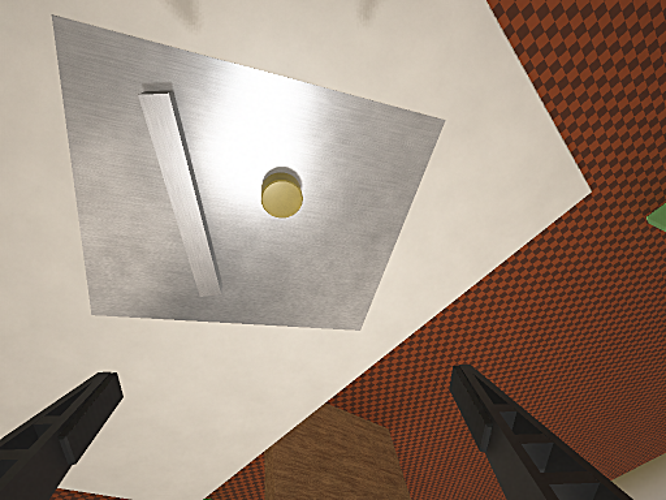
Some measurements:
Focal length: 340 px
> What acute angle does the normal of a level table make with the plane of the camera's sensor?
56 degrees.
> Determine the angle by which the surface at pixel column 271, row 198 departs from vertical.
90 degrees.
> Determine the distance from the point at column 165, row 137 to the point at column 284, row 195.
11.7 cm.
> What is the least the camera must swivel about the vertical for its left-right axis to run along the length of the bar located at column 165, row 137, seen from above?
89 degrees.
